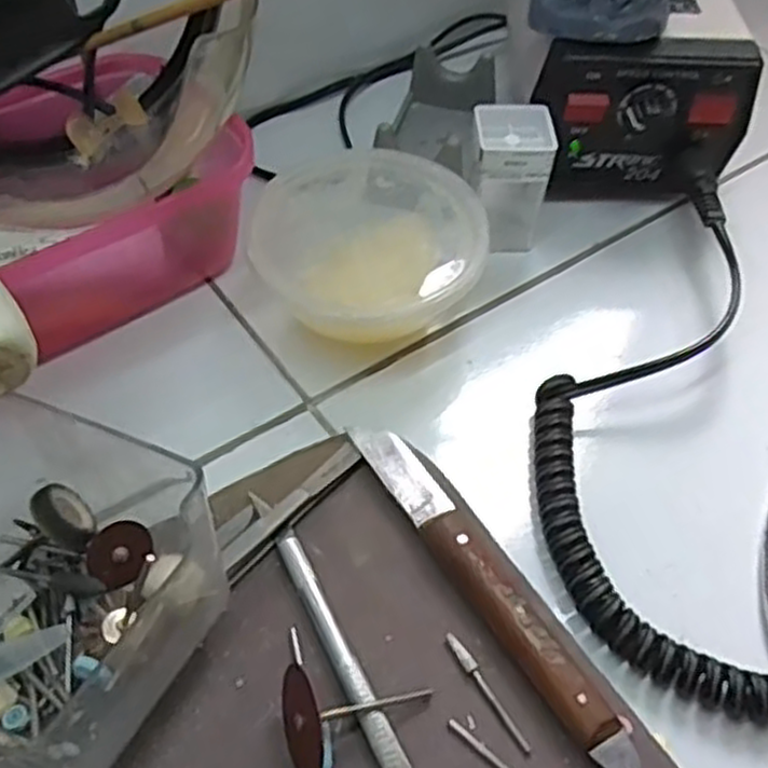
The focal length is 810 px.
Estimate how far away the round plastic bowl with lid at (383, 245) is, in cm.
37.1
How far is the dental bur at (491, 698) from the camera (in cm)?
26.7
